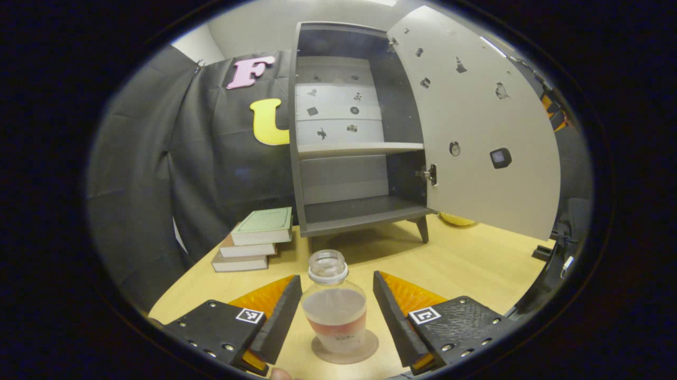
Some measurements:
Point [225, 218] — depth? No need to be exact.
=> The depth is 742 mm.
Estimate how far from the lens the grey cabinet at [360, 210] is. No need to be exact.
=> Around 521 mm.
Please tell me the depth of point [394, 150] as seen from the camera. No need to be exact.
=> Maybe 482 mm.
